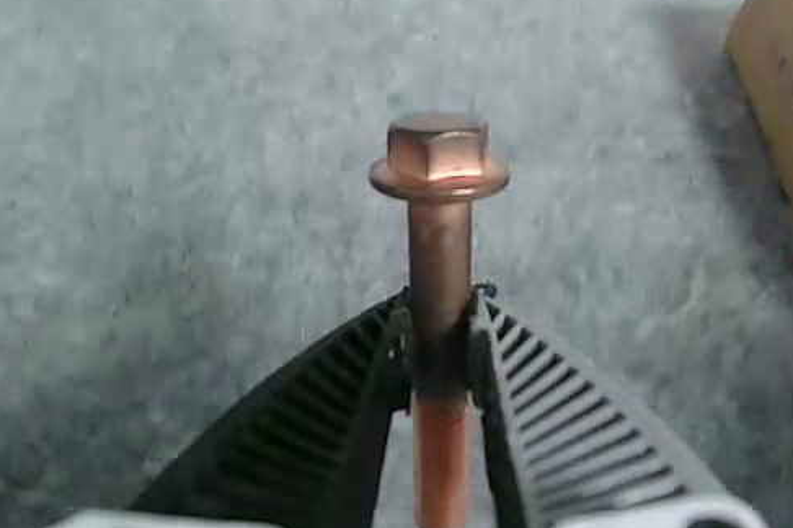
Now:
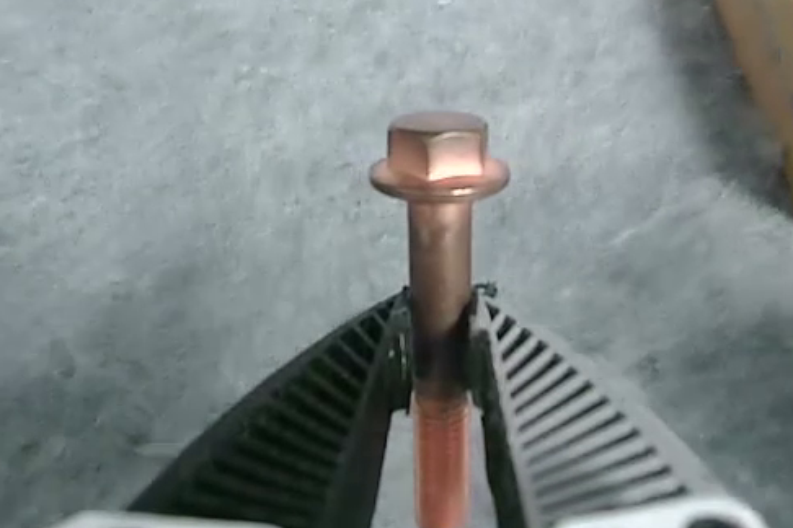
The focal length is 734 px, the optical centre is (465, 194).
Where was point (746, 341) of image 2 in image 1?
[784, 468]
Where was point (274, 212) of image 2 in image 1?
[249, 239]
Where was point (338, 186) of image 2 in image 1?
[332, 220]
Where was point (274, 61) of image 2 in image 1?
[276, 83]
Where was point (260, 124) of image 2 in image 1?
[249, 143]
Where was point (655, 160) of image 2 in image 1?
[684, 250]
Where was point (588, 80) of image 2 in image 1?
[614, 157]
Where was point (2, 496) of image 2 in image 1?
out of view
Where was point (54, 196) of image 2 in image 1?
out of view
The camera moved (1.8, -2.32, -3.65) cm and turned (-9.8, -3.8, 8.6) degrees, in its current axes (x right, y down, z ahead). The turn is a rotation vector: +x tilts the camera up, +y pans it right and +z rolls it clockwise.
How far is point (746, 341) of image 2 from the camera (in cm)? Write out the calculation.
Match in image 1: (784, 468)
Lens distortion: small
Without the rotation = (784, 468) rotated by (9.8, 3.8, -8.6) degrees = (857, 286)
Shift in x = 857 − 746 = 111 px
Pixels from centre = 857 − 465 = 392 px
Depth = (focal length × move right − pixels from centre × move ahead) ÷ shift = (734 × 1.8 − 392 × (-3.65)) ÷ 111 = (1321.2 − (-1430.8)) ÷ 111 = 2752 ÷ 111 = 24.8 cm
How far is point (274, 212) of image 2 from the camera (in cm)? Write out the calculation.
Match in image 1: (249, 239)
Lens distortion: small
Without the rotation = (249, 239) rotated by (9.8, 3.8, -8.6) degrees = (300, 142)
Shift in y = 142 − 212 = -70 px
Pixels from centre = 142 − 194 = -52 px
Depth = (focal length × move down − pixels from centre × move ahead) ÷ shift = (734 × (-2.32) − (-52) × (-3.65)) ÷ (-70) = (-1702.88 − 189.8) ÷ (-70) = -1892.68 ÷ (-70) = 27.0 cm
